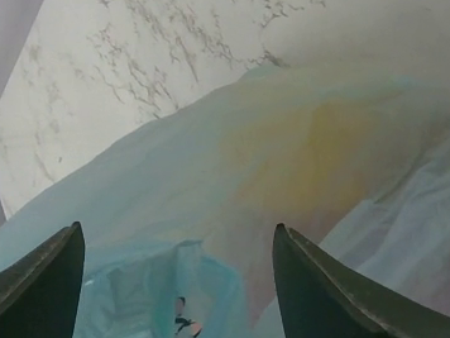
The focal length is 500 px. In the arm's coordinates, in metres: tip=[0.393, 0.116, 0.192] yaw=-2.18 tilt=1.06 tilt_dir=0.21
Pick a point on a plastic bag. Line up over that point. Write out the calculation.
Plastic bag: pixel (386, 165)
Where the gripper would land: (425, 166)
Error right in the picture ≈ -0.024 m
Error up in the picture ≈ -0.004 m
Picture right, in the arm's axes = (cos(yaw), sin(yaw)) = (cos(-2.18), sin(-2.18)) = (-0.572, -0.820)
Picture up, in the arm's axes = (-sin(yaw), cos(yaw)) = (0.820, -0.572)
Move = error right × picture right + error up × picture up = -0.024 × (-0.572, -0.820) + (-0.004) × (0.820, -0.572) = (0.010, 0.022) m
Target = tip + move = (0.393, 0.116) + (0.010, 0.022) = (0.403, 0.138) m
Length of the move = √(0.010² + 0.022²) = 0.024 m
Already lined up (within 0.02 m)? 0.024 ≥ 0.02, so no
